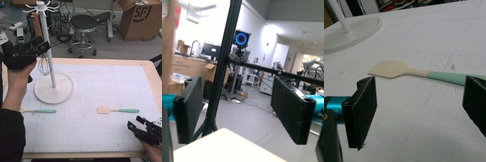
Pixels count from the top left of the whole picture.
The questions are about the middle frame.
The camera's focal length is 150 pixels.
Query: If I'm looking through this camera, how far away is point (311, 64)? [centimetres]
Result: Approximately 304 centimetres.
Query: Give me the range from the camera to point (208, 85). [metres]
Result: Approximately 3.14 metres.
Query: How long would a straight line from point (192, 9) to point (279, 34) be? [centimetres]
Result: Approximately 445 centimetres.
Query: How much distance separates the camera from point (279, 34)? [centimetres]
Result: Approximately 675 centimetres.
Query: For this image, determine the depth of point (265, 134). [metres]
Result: Approximately 2.39 metres.
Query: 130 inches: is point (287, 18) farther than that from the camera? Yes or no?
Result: Yes.
